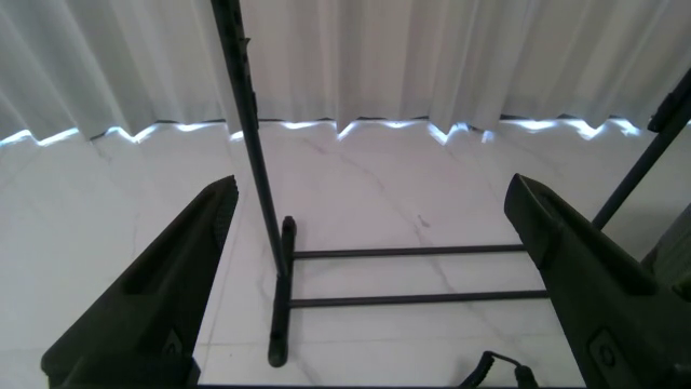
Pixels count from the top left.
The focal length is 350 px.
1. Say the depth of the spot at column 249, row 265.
94.1 cm.
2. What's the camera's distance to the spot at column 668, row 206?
111.4 cm.
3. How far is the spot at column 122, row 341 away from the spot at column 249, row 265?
85.2 cm.
